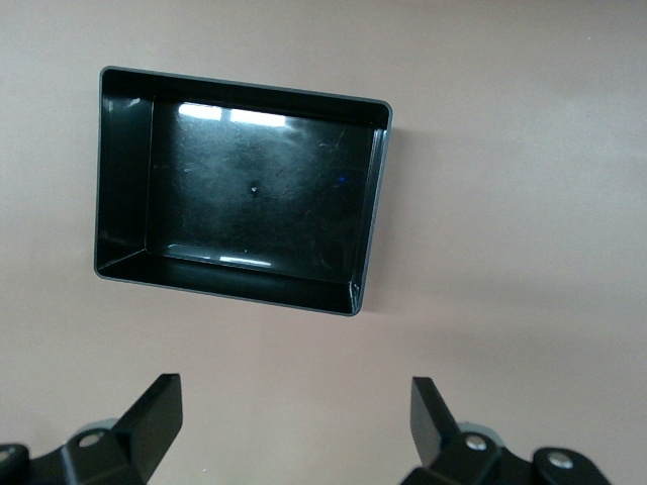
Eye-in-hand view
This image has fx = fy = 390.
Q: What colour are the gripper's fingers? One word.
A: Black
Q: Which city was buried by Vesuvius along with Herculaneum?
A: Pompeii
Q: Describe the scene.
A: An empty, dark rectangular tray with rounded corners sits on a plain, pale beige surface, with bright reflections inside it. Two gripper fingers reach in from the bottom edge of the view.
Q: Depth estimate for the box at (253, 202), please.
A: Its depth is about 58.4 centimeters.
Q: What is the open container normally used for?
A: It is normally used for holding or sorting small items.
